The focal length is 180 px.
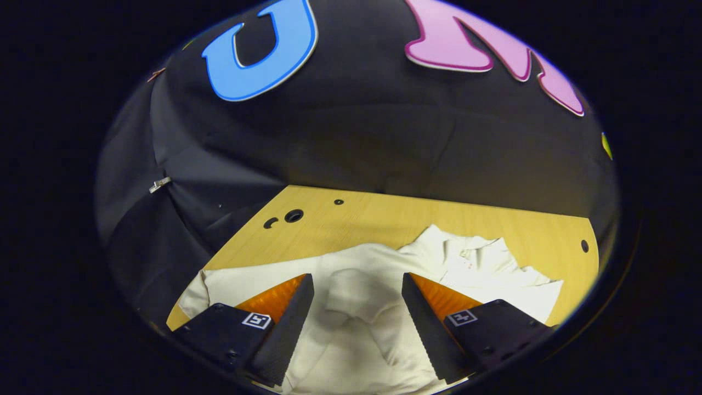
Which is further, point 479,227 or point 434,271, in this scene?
point 479,227

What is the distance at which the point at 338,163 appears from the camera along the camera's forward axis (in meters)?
0.420

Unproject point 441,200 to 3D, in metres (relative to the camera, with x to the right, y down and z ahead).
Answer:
(0.235, -0.004, 0.420)

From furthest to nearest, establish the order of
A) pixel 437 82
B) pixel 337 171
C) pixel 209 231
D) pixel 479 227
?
pixel 209 231 > pixel 337 171 > pixel 479 227 > pixel 437 82

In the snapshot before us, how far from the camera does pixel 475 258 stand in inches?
10.33

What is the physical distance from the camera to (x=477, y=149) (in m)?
0.255

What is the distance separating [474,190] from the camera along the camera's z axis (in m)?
0.338

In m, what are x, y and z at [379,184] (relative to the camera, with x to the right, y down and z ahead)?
(0.070, -0.050, 0.439)

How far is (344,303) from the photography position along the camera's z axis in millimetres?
233

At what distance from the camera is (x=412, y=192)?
16.73 inches

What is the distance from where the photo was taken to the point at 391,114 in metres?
0.267

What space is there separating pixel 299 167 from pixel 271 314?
458 millimetres

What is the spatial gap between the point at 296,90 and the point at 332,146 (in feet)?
0.547

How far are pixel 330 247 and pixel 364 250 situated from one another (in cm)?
7.7

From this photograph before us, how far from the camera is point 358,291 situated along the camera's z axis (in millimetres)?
250

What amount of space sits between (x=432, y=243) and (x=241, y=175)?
2.312 feet

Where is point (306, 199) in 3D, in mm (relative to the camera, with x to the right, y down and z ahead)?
(-132, -8, 501)

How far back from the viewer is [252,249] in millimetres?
366

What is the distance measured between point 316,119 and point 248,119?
213 millimetres

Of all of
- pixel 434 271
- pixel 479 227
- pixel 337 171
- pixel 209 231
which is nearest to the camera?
pixel 434 271

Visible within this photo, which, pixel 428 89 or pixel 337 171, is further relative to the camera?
pixel 337 171

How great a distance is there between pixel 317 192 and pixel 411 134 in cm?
33.5

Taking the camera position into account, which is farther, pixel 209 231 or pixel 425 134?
pixel 209 231
